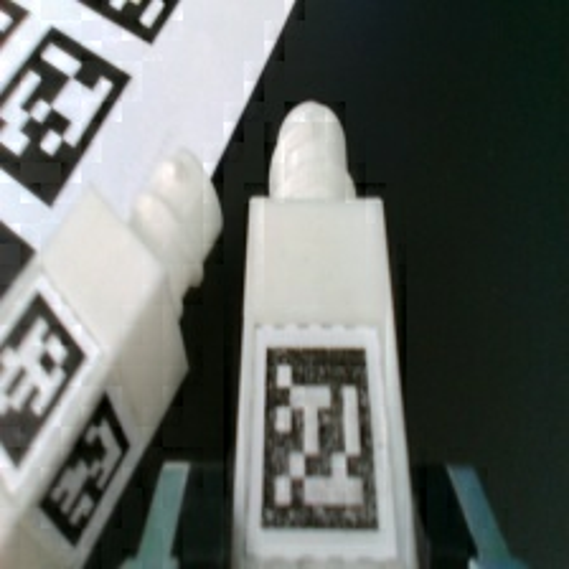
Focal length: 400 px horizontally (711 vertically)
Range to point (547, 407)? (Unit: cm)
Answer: approximately 12.8 cm
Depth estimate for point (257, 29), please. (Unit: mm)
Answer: approximately 188 mm
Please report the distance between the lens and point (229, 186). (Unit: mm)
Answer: approximately 157 mm
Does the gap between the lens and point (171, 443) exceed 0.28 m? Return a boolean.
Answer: false
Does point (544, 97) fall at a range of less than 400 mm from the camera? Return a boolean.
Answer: true
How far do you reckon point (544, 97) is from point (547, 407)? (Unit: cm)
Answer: approximately 8.7 cm
